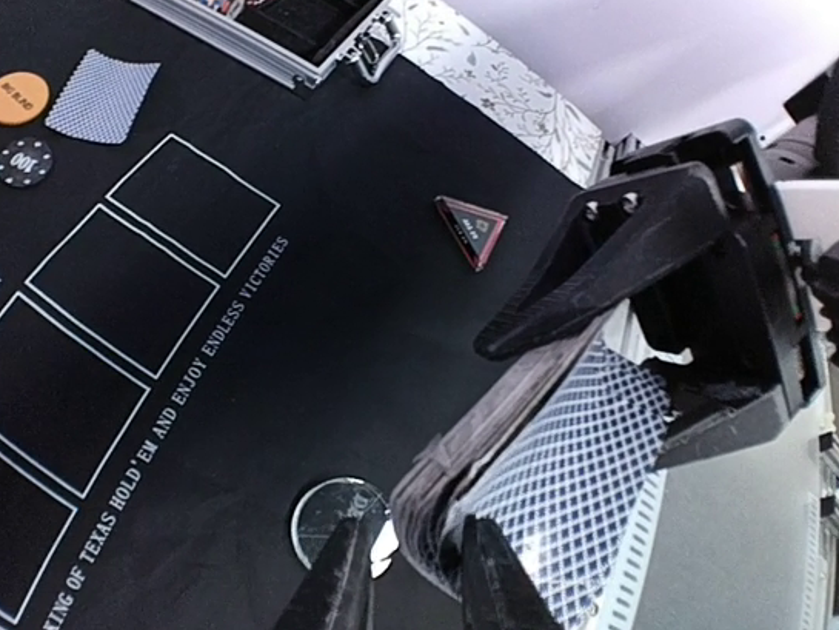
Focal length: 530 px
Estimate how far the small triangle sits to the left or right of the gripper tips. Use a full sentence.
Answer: The left/right gap between the gripper fingers and the small triangle measures 48 millimetres right.
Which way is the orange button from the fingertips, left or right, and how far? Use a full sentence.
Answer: In the left-right direction, the orange button is displaced from the claw by 276 millimetres left.
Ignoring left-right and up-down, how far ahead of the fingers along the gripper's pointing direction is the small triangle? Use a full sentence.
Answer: The axial distance from the jaws to the small triangle is 338 millimetres.
